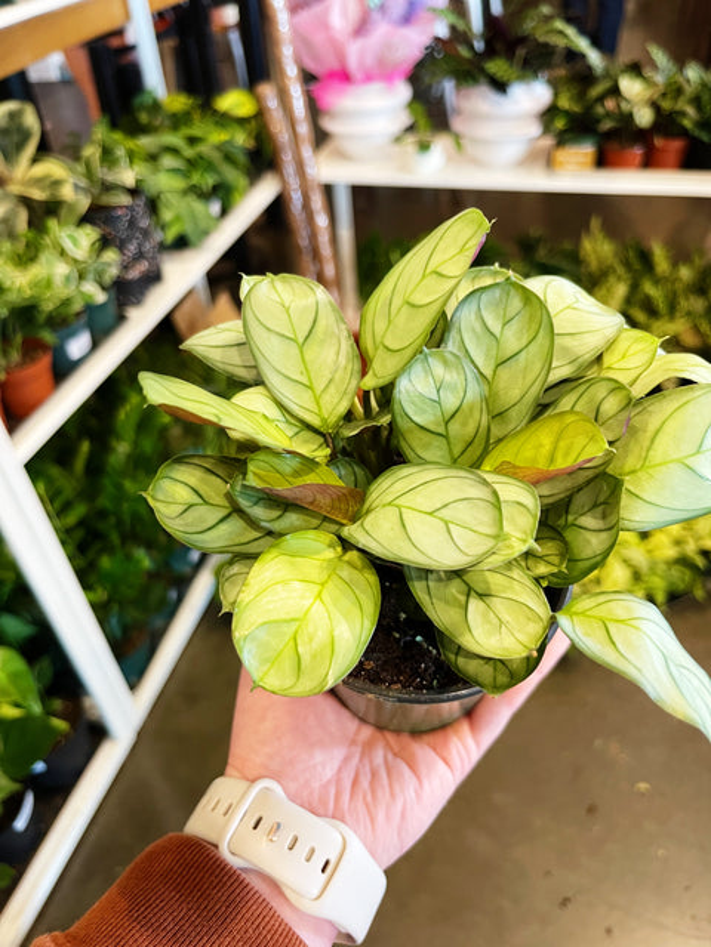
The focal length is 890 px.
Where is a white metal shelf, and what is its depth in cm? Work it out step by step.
Pixel: (142, 317)
Edge pixels: (15, 450), (276, 175)
Apparent size = √((276 - 15)² + (450 - 175)²) = 379 px
Physical size ≈ 47.4 cm
Depth = focal length × physical size / apparent size = 890 × 47.4 / 379 = 111.3 cm
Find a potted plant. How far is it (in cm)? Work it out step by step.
Pixel: (117, 219)
Edge pixels: (101, 120), (132, 304)
Apparent size = √((132 - 101)² + (304 - 120)²) = 187 px
Physical size ≈ 22.6 cm
Depth = focal length × physical size / apparent size = 890 × 22.6 / 187 = 107.6 cm
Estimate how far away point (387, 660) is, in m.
0.69
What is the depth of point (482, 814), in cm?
107.2
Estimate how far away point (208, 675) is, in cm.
126.5
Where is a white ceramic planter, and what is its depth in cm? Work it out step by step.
Pixel: (499, 120)
Edge pixels: (455, 133), (551, 101)
Apparent size = √((551 - 455)² + (133 - 101)²) = 101 px
Physical size ≈ 14.8 cm
Depth = focal length × physical size / apparent size = 890 × 14.8 / 101 = 130.4 cm
